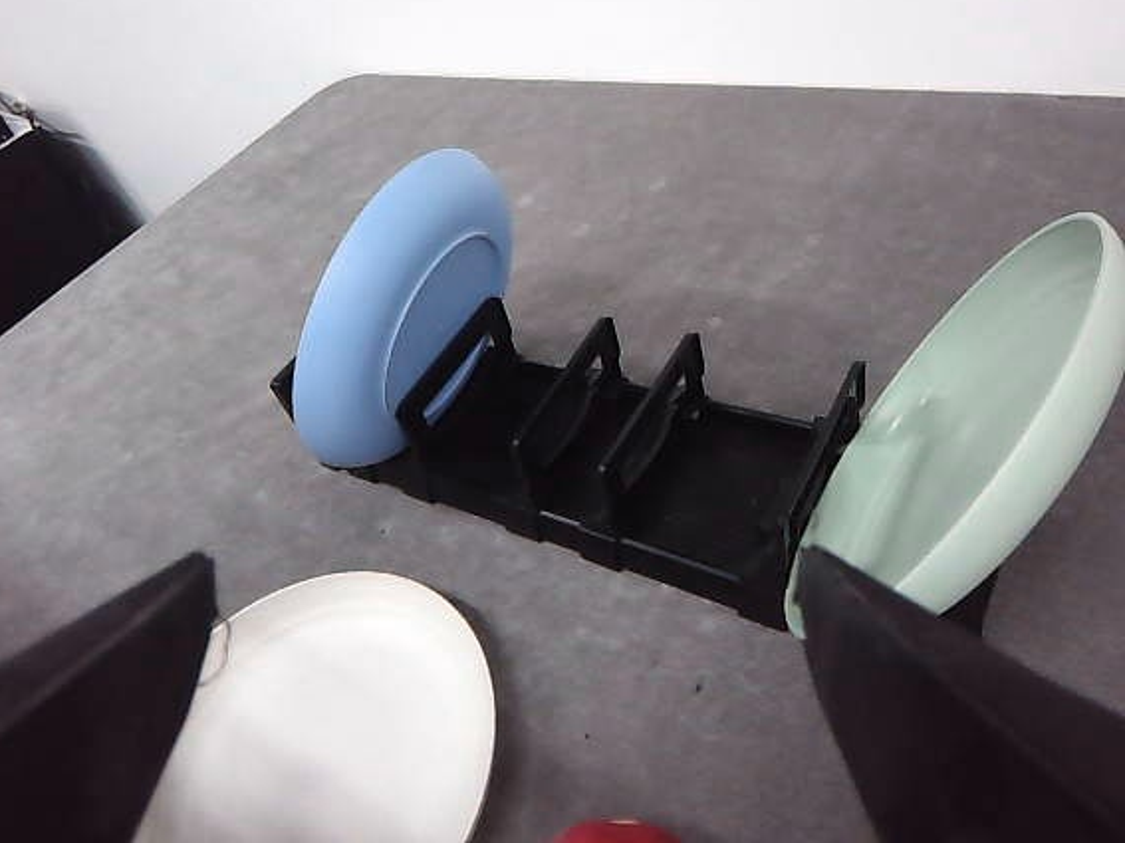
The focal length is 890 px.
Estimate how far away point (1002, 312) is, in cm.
39.7
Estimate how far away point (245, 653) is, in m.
0.492
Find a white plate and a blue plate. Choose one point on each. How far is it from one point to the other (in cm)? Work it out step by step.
White plate: at (342, 719), depth ≈ 45.8 cm
Blue plate: at (425, 252), depth ≈ 46.4 cm
Offset in the image plane ≈ 24.2 cm
Depth offset = 46.4 − 45.8 = 0.6 cm
Distance = √(offset in the image plane² + depth offset²) = √(24.2² + 0.6²) = 24.2 cm
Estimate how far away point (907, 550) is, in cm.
38.6
